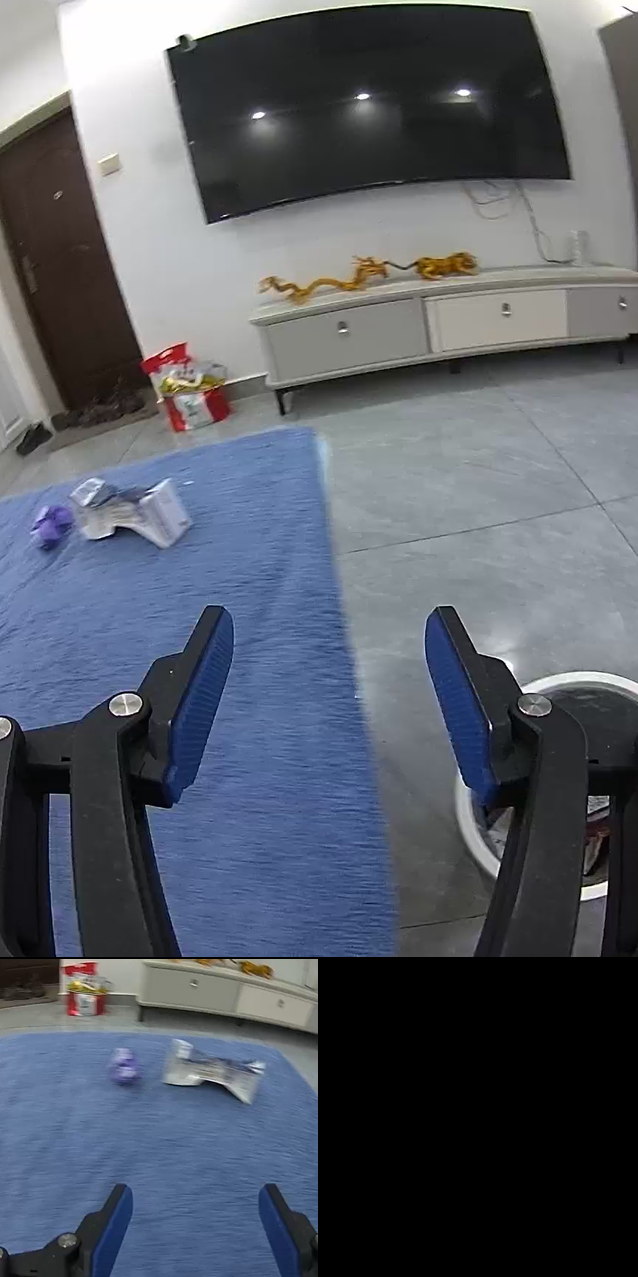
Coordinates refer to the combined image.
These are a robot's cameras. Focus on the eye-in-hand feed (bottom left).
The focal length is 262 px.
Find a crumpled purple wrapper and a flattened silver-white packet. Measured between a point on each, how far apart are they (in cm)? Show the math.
Crumpled purple wrapper: at (125, 1067), depth ≈ 32.5 cm
Flattened silver-white packet: at (213, 1072), depth ≈ 35.0 cm
Difference across the image ≈ 11.4 cm
Depth difference = 35.0 − 32.5 = 2.5 cm
Straight-line distance = √(difference across the image² + depth difference²) = √(11.4² + 2.5²) = 11.7 cm
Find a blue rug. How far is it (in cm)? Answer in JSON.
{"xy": [114, 1174], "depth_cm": 24.3}
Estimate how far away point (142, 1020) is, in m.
1.61
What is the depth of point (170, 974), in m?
1.40
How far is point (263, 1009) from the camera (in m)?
1.67
